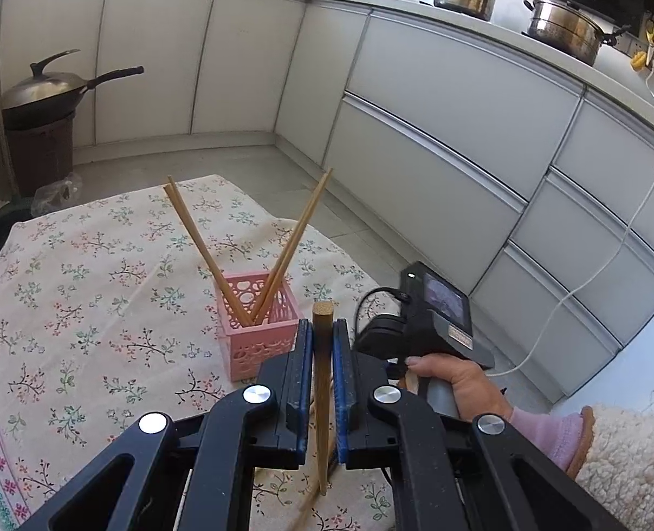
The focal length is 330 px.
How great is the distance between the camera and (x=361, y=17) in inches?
35.47

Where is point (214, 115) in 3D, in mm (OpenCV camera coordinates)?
(-467, -616, 1227)

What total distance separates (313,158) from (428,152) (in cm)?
54.5

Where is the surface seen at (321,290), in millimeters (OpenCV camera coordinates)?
(-8, 38, 504)

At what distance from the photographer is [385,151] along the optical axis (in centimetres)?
100.3

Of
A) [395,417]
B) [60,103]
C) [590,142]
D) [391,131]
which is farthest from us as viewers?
[391,131]

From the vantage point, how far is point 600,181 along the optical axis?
1.747 feet

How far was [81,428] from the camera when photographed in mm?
244

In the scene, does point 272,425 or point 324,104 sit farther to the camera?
point 324,104

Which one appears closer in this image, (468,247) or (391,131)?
(468,247)

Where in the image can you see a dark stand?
(42, 156)

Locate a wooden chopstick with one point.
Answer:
(322, 409)

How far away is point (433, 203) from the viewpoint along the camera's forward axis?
918 millimetres

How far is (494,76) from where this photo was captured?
0.658m

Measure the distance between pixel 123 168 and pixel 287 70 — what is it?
31.54 inches

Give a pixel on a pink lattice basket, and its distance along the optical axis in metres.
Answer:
(249,349), 0.322 metres

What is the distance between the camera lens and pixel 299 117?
4.230 feet

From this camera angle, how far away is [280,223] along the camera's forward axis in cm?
59.8

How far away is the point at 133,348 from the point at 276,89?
1297mm

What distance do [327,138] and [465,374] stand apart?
1121mm
